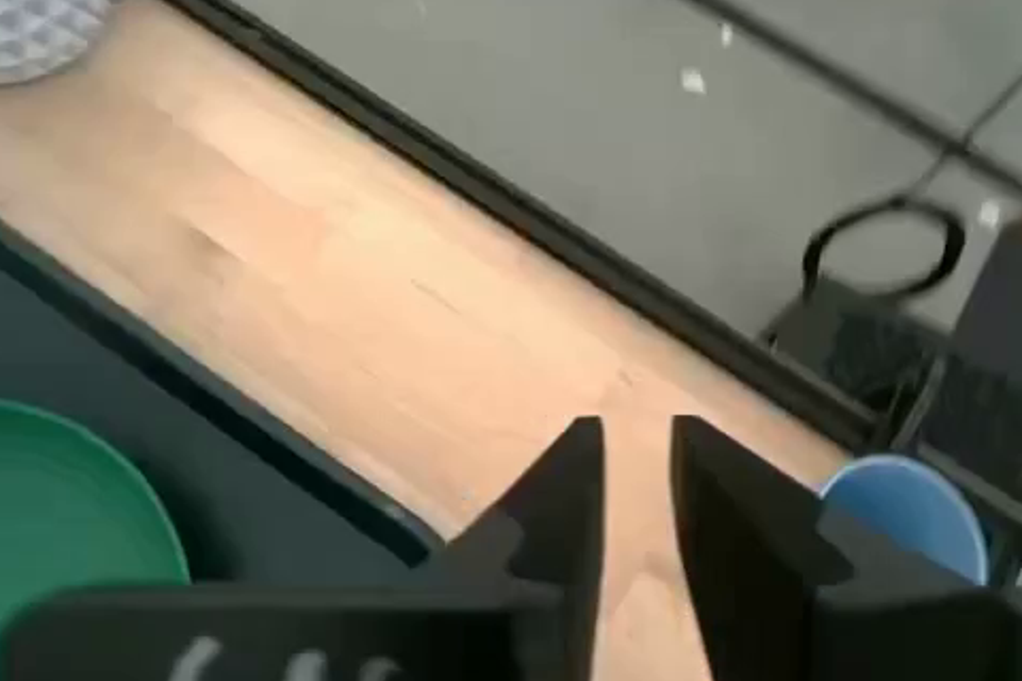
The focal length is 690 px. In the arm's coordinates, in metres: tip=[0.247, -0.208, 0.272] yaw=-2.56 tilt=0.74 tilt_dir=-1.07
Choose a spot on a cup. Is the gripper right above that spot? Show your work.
Cup: at (914, 520)
Where the gripper would land: (548, 551)
Error right in the image ≈ 0.153 m
Error up in the image ≈ 0.009 m
Image right, in the arm's axes = (cos(yaw), sin(yaw)) = (cos(-2.56), sin(-2.56)) = (-0.836, -0.549)
Image up, in the arm's axes = (-sin(yaw), cos(yaw)) = (0.549, -0.836)
Move = error right · image right + error up · image up = 0.153 · (-0.836, -0.549) + 0.009 · (0.549, -0.836) = (-0.123, -0.092) m
Target = tip + move = (0.247, -0.208) + (-0.123, -0.092) = (0.124, -0.300) m
Length of the move = √((-0.123)² + (-0.092)²) = 0.154 m
Lined up (within 0.02 m)? 0.154 ≥ 0.02, so no
